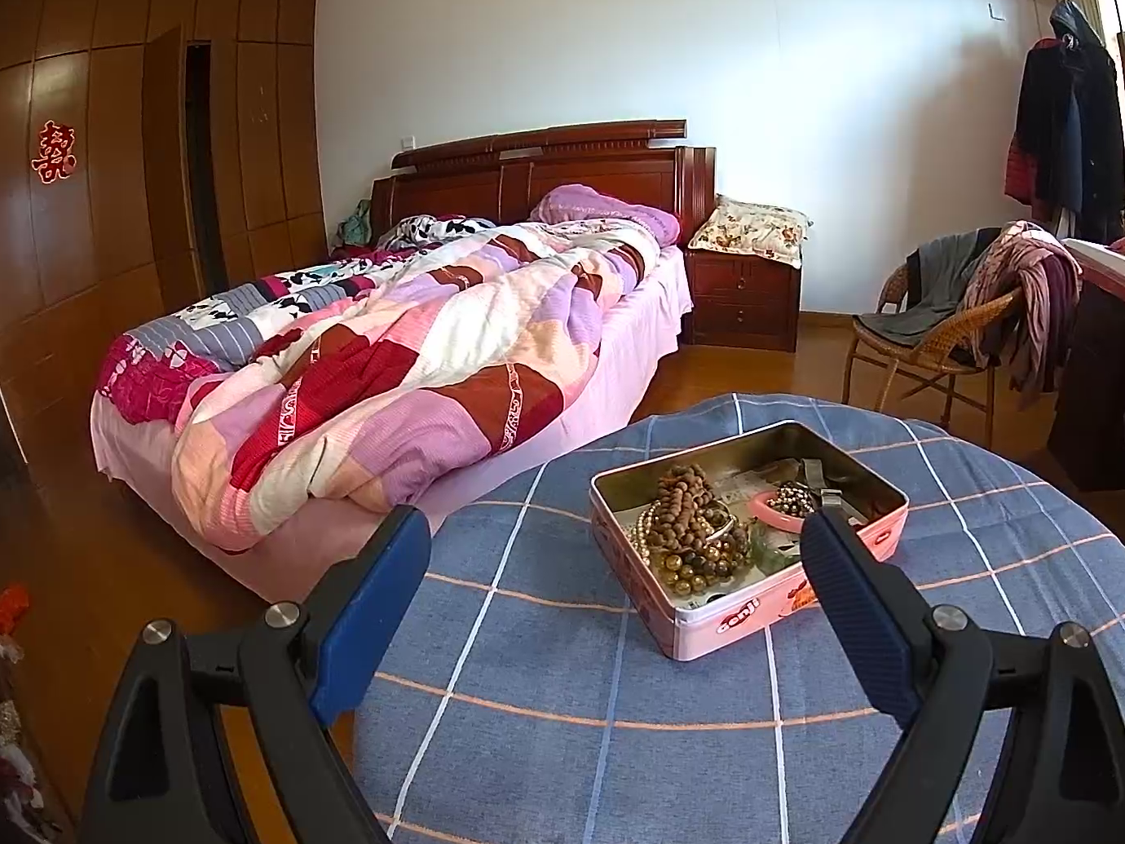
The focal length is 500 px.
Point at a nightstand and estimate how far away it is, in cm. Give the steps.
Location: (746, 298)
Endpoints: (736, 347), (743, 255)
Size in the image = sqrt((743 - 736)**2 + (347 - 255)**2) = 92 px
Actual size ~ 43.3 cm
Distance = focal length * actual size / size in the image = 500 * 43.3 / 92 = 235.3 cm
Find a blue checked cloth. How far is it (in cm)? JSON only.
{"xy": [524, 728], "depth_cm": 21.7}
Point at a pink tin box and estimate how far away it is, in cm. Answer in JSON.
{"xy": [751, 603], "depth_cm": 26.2}
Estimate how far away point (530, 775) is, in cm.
18.9
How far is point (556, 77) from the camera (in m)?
2.392
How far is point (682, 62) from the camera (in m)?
2.198
